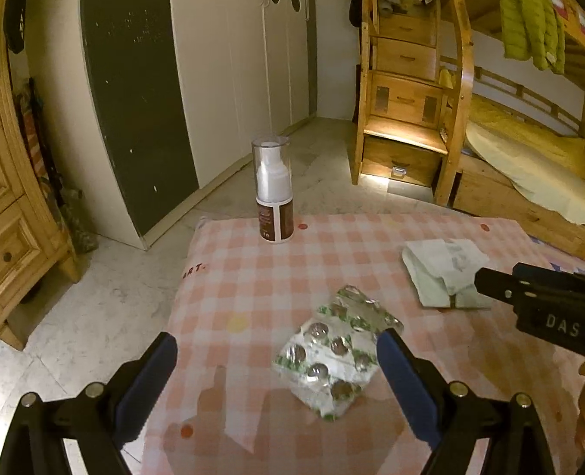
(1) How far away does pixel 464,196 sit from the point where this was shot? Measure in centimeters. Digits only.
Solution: 104.7
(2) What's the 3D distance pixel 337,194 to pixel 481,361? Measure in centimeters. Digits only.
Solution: 107.9
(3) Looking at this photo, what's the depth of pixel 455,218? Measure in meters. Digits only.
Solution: 0.289
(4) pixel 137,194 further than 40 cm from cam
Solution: Yes
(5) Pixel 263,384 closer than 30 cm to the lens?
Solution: Yes
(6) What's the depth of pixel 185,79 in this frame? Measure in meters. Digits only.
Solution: 0.833
